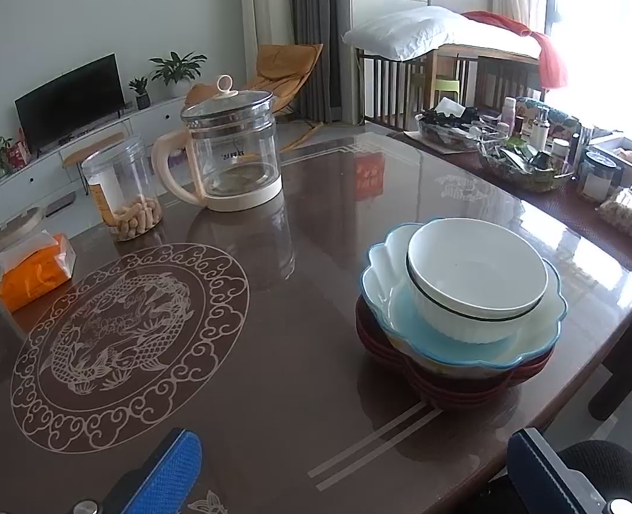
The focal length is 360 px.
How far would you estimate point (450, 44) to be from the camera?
1.74 m

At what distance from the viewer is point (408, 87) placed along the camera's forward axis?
2.12m

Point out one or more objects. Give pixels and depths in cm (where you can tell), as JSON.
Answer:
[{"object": "white ribbed bowl", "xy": [477, 275], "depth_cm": 27.6}, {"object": "brown glass-topped table", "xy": [288, 393]}, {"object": "scalloped pale-blue bowl", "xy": [382, 275], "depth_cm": 29.3}]

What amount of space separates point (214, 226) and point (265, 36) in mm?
2527

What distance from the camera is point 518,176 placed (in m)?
0.71

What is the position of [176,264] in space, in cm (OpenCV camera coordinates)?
(-19.8, 0.5, 49.0)

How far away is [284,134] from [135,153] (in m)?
2.10

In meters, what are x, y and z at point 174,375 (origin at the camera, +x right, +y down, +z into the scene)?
(-0.147, 0.113, 0.335)

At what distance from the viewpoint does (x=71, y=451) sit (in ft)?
0.87

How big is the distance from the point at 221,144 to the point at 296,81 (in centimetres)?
184.6

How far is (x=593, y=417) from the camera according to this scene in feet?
2.20

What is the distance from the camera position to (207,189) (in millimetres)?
594

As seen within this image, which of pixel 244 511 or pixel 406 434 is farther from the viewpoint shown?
pixel 406 434

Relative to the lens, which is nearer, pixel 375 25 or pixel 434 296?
pixel 434 296

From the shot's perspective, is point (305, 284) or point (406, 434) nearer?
point (406, 434)

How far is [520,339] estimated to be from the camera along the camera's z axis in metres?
0.23

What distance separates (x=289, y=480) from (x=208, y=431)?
8.7cm

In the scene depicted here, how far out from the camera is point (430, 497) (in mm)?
216
